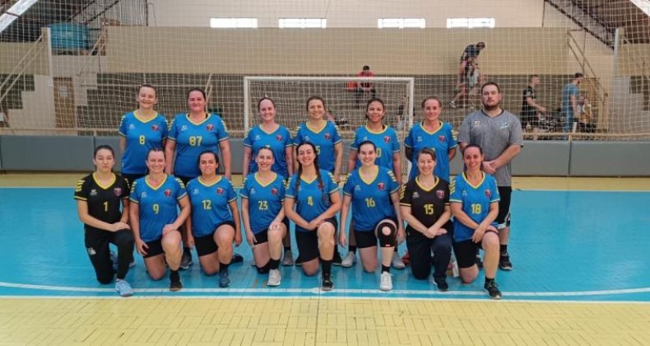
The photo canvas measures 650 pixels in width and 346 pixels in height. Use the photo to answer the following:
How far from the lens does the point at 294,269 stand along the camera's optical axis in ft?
14.8

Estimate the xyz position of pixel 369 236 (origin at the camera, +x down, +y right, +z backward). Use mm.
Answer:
(585, 416, -4289)

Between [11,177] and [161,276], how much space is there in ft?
25.6

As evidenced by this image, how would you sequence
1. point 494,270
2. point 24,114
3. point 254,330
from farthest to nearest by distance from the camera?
point 24,114, point 494,270, point 254,330

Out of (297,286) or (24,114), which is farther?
(24,114)

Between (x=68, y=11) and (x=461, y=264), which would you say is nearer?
(x=461, y=264)

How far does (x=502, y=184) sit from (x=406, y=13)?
12.9 meters

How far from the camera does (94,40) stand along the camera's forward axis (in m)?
15.0

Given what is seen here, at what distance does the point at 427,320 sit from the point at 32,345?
268 cm

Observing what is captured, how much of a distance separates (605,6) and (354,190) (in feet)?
49.9

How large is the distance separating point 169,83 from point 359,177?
10913 mm

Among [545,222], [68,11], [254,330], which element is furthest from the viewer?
[68,11]

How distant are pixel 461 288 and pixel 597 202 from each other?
15.9ft

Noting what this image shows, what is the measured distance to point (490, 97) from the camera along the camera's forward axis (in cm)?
432

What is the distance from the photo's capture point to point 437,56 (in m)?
13.4

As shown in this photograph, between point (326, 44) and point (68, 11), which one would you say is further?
point (68, 11)

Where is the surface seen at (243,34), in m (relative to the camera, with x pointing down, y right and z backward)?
(-4.08, -2.39, -13.59)

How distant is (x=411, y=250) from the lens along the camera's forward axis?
417cm

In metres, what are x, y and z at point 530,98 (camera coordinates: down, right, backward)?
(-1.73, 4.76, -10.72)

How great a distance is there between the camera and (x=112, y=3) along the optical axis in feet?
55.4

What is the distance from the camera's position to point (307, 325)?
10.8ft

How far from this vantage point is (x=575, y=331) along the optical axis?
3.22 m

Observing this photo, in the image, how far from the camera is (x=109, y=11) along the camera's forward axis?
1681cm
